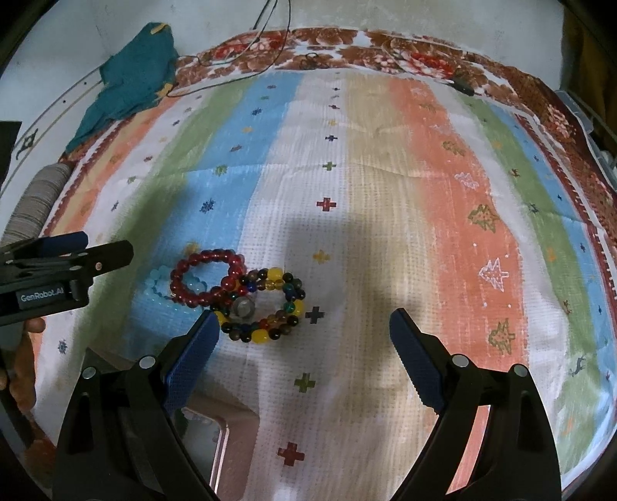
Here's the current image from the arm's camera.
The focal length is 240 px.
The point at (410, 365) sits 86 millimeters from the camera.
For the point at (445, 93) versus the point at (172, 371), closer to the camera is the point at (172, 371).
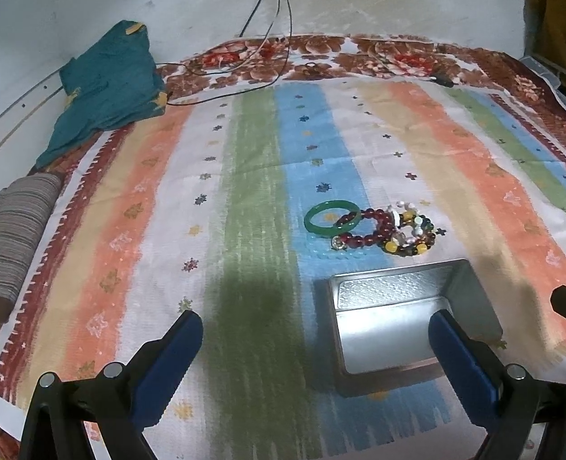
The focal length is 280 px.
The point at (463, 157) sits 428 millimeters from the camera.
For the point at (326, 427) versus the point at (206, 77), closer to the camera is the point at (326, 427).
